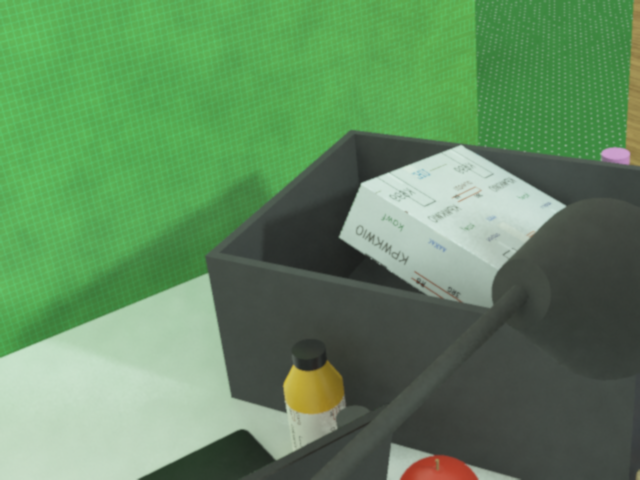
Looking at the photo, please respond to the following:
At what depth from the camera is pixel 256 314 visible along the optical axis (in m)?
0.943

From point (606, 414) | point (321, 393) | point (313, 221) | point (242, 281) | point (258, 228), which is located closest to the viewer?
point (606, 414)

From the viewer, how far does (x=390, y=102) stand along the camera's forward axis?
54.16 inches

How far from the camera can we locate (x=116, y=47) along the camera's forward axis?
112.5 cm

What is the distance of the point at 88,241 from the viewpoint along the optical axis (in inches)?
47.14

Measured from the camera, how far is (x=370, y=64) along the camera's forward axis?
52.45 inches

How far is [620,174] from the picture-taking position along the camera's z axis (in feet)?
3.316

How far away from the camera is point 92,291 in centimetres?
122.6

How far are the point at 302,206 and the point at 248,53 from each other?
0.257 m

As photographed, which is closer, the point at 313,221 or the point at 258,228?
the point at 258,228

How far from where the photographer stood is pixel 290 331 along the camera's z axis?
931mm

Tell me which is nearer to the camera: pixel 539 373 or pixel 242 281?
pixel 539 373

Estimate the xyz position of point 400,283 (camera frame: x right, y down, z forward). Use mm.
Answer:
(95, 51, 1171)

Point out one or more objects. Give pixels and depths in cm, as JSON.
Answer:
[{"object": "bottle", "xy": [312, 393], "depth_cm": 86.3}]

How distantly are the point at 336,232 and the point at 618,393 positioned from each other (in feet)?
1.455

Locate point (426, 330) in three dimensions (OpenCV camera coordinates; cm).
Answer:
(9.1, 7.7, 84.9)

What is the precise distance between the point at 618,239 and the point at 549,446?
0.309 metres

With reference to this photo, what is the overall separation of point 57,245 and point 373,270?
377mm
